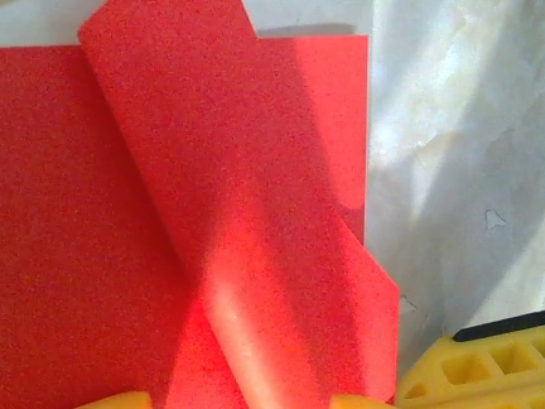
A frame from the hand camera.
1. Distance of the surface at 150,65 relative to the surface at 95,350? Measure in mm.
Looks like 48 millimeters.
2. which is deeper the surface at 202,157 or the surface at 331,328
The surface at 331,328, it's more distant.
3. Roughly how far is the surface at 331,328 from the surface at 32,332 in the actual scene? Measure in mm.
approx 57 millimeters
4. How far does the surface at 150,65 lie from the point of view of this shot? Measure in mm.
Maybe 72 millimeters.
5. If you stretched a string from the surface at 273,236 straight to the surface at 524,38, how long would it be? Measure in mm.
Approximately 127 millimeters.
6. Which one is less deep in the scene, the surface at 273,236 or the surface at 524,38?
It's the surface at 273,236.
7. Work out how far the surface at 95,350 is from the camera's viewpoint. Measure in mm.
I'd say 82 millimeters.
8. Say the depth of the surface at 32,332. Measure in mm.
I'd say 74 millimeters.
